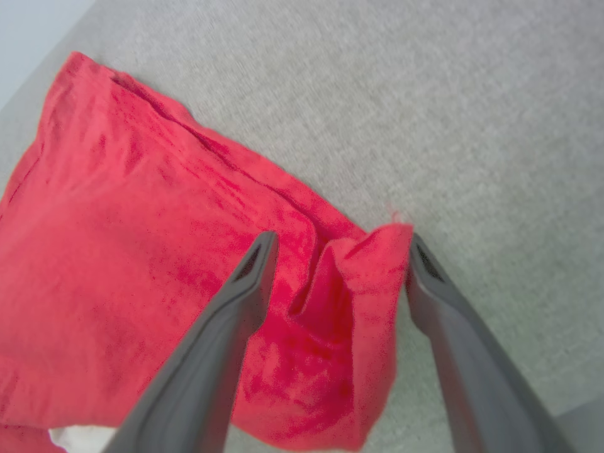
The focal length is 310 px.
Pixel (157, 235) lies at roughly 7.3 inches from the camera.
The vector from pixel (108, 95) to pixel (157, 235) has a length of 4.7 inches.
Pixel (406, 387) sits 4.3 inches from the camera.
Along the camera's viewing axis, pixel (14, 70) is 20.8 inches out.
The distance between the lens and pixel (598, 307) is 3.3 inches.
